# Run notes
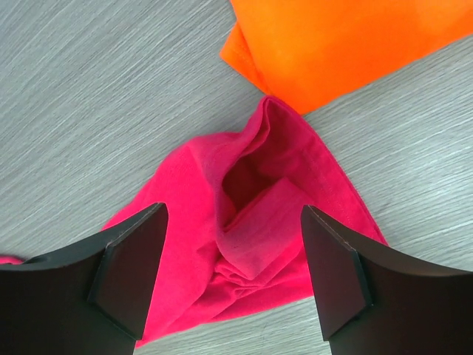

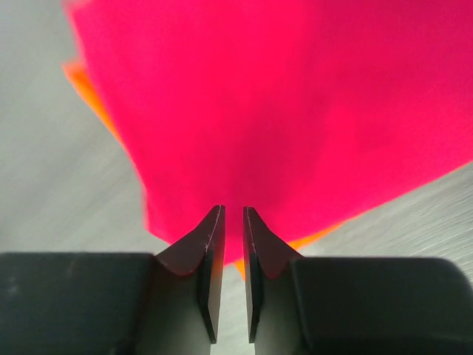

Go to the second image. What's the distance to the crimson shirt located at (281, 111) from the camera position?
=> Around 7.3 in.
